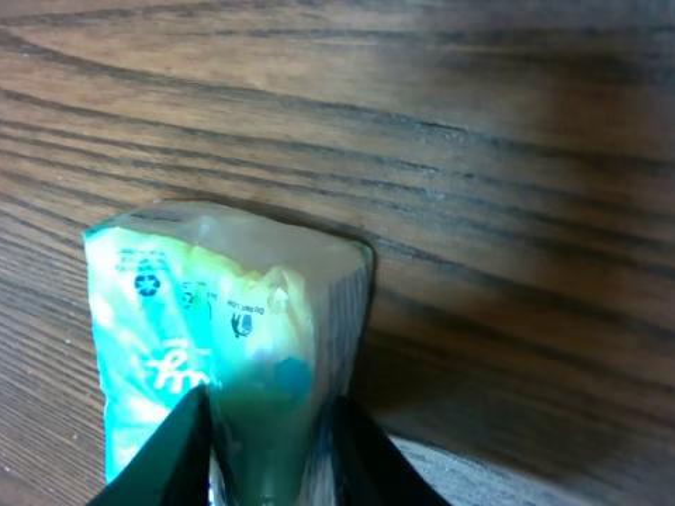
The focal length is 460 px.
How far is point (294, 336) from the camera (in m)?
0.079
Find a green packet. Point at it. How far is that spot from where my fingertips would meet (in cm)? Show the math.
Where the fingertips would meet: at (283, 418), depth ≈ 9.5 cm
Green packet: at (229, 290), depth ≈ 8.2 cm
Forward = object depth - fingertip depth = 8.2 - 9.5 = -1.3 cm
Right of the fingertips ≈ -1.0 cm
Down from the fingertips ≈ -2.8 cm
Total distance = √(forward² + right² + down²) = √((-1.3)² + (-1.0)² + (-2.8)²) = 3.2 cm
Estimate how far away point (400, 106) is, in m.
0.077
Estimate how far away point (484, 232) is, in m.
0.077
